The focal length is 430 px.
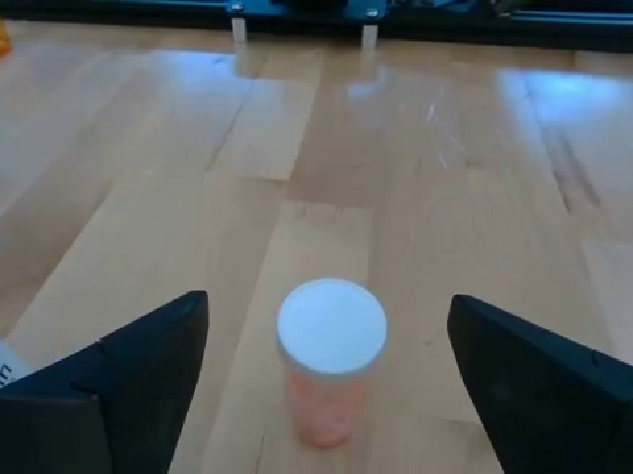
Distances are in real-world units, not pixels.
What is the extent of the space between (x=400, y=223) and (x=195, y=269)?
10.0 centimetres

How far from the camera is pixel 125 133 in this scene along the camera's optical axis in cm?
26.3

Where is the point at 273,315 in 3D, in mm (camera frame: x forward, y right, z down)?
(175, -18, 32)

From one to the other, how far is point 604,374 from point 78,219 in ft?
0.729

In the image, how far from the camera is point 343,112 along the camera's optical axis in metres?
0.280

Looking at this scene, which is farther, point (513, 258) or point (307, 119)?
point (307, 119)

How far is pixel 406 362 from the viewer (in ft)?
0.531

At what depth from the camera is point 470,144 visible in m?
0.258

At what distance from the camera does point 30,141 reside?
0.257 metres

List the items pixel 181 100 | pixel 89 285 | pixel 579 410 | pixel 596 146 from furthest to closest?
pixel 181 100 → pixel 596 146 → pixel 89 285 → pixel 579 410

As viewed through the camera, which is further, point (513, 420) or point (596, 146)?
point (596, 146)

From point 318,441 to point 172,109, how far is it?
23.1 centimetres

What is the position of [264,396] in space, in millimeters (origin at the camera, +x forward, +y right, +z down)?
(151, -19, 57)

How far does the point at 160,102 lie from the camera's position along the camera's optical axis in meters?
0.290

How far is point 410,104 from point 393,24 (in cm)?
10.0

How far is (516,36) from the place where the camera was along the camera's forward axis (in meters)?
0.342

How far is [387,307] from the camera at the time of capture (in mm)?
178
